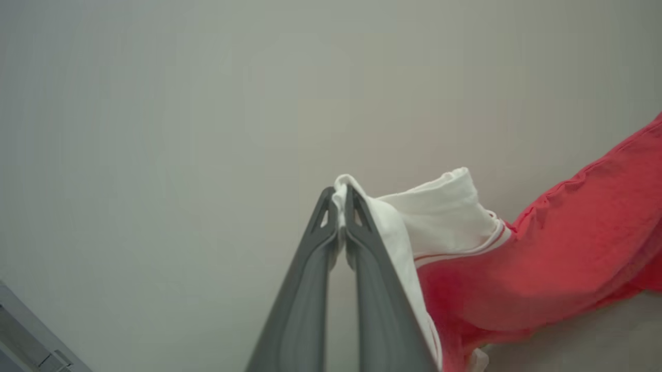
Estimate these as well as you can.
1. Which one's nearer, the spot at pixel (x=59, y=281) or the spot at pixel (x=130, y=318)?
The spot at pixel (x=59, y=281) is nearer.
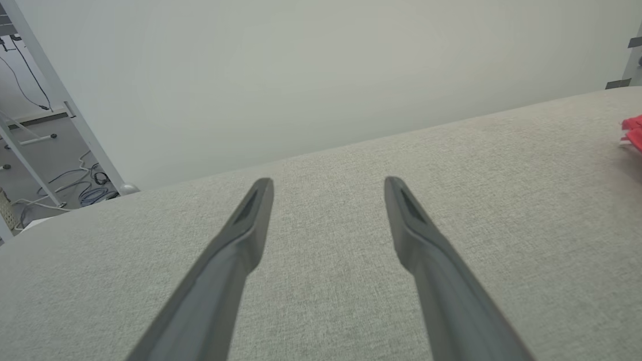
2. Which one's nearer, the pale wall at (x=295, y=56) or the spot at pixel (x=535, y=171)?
The spot at pixel (x=535, y=171) is nearer.
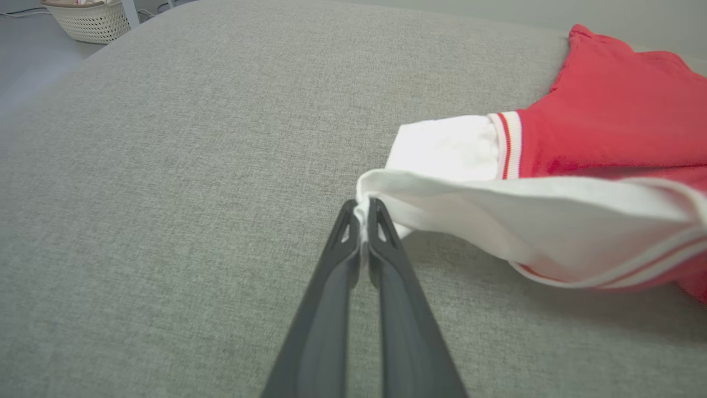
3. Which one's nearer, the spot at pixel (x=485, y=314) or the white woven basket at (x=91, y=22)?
The spot at pixel (x=485, y=314) is nearer.
